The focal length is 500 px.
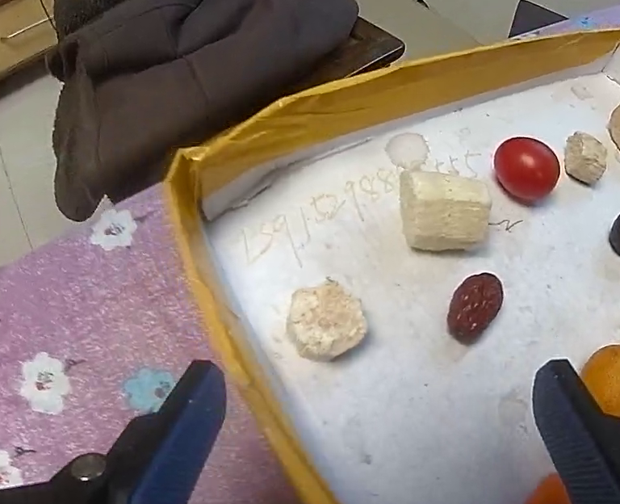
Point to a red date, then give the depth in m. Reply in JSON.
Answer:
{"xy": [475, 308], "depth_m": 0.180}

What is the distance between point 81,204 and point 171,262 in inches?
20.25

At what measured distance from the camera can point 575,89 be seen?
279mm

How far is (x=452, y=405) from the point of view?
17.5 centimetres

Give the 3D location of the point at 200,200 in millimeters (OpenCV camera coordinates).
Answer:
(-43, -19, 189)

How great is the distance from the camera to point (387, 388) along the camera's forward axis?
17.7 cm

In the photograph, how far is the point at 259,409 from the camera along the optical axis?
5.21 inches

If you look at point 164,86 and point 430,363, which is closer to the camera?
point 430,363

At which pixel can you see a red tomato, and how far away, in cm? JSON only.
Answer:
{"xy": [527, 168], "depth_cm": 20.9}

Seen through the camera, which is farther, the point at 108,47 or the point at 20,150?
the point at 20,150

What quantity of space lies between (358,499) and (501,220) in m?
0.141

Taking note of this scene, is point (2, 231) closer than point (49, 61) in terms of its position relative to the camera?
No

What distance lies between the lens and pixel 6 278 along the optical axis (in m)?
0.192

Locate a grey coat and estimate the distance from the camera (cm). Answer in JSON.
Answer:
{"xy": [200, 33], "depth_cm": 60.7}

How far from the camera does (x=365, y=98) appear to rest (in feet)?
0.691

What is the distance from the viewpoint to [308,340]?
17.1 centimetres

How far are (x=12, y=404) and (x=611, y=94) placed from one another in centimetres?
38.2

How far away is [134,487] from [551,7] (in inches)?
63.19

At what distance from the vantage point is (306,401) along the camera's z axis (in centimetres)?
17.3

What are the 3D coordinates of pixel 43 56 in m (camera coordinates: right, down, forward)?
(-0.861, -0.594, 1.315)
